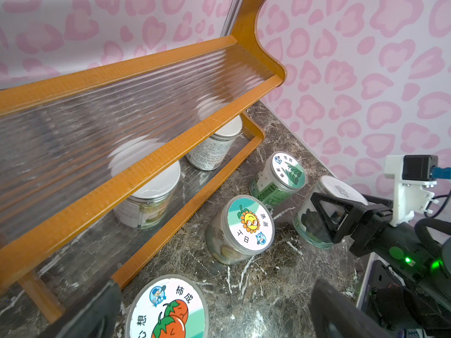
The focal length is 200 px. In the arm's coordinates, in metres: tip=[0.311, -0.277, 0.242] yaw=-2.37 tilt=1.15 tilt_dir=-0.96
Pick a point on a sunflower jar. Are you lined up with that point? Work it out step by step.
Sunflower jar: at (241, 231)
Going straight down, the gripper lands at: (167, 315)
Gap right in the image ≈ 0.089 m
Gap up in the image ≈ 0.095 m
Image right, in the arm's axes = (cos(yaw), sin(yaw)) = (cos(-2.37), sin(-2.37)) = (-0.717, -0.697)
Image up, in the arm's axes = (-sin(yaw), cos(yaw)) = (0.697, -0.717)
Move = gap right · image right + gap up · image up = 0.089 · (-0.717, -0.697) + 0.095 · (0.697, -0.717) = (0.002, -0.130) m
New position = tip + move = (0.311, -0.277) + (0.002, -0.130) = (0.313, -0.407) m
Distance to move = √(0.002² + (-0.130)²) = 0.130 m
Lined up (within 0.02 m)? 0.130 ≥ 0.02, so no
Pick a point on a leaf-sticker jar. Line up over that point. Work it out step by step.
Leaf-sticker jar: at (280, 179)
Going straight down, the gripper lands at: (167, 315)
Gap right in the image ≈ 0.177 m
Gap up in the image ≈ 0.199 m
Image right, in the arm's axes = (cos(yaw), sin(yaw)) = (cos(-2.37), sin(-2.37)) = (-0.717, -0.697)
Image up, in the arm's axes = (-sin(yaw), cos(yaw)) = (0.697, -0.717)
Move = gap right · image right + gap up · image up = 0.177 · (-0.717, -0.697) + 0.199 · (0.697, -0.717) = (0.012, -0.266) m
New position = tip + move = (0.311, -0.277) + (0.012, -0.266) = (0.323, -0.543) m
Distance to move = √(0.012² + (-0.266)²) = 0.266 m
Already lined up (within 0.02 m)? 0.266 ≥ 0.02, so no
